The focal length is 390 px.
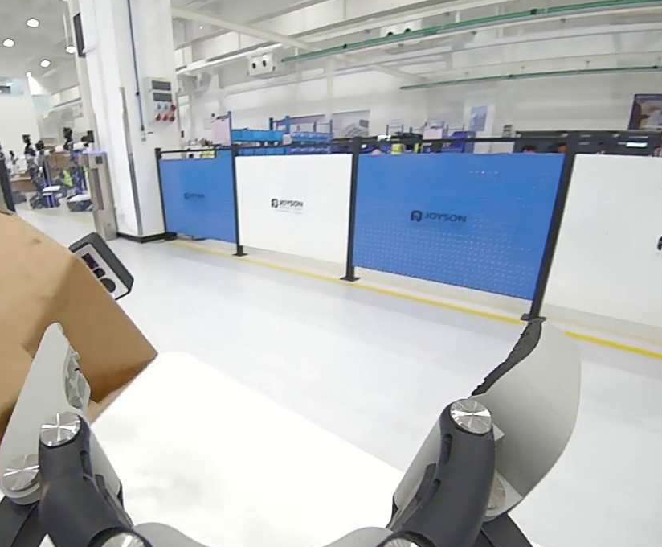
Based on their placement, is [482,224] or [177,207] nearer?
[482,224]

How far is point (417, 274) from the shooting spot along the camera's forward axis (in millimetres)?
3333

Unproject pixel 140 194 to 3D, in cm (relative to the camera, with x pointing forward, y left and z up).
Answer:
(404.2, 210.9, 84.8)

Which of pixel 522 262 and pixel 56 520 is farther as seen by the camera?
pixel 522 262

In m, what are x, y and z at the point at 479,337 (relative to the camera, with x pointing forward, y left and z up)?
(2.556, -0.914, -0.419)

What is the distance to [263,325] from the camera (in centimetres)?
258.5

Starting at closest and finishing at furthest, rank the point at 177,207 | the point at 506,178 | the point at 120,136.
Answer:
the point at 506,178, the point at 120,136, the point at 177,207

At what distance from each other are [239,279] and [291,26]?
4.00m

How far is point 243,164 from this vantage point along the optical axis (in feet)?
12.70

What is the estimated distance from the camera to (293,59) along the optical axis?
541.0cm

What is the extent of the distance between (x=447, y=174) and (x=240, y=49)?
13.105 feet

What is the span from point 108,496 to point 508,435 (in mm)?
82

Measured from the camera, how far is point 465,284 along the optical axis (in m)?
3.15

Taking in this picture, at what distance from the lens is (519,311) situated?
118.62 inches

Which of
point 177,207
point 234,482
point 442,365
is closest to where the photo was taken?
point 234,482

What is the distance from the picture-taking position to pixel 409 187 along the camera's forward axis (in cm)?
319.3

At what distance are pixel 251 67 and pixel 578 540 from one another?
588.6 centimetres

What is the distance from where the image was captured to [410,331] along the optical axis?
8.536 feet

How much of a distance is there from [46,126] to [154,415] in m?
5.90

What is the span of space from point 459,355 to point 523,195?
1250 mm

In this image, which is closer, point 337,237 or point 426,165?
point 426,165

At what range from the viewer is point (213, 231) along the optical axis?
4224mm

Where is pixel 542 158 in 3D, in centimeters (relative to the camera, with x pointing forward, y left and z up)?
(270.5, -135.6, 73.7)
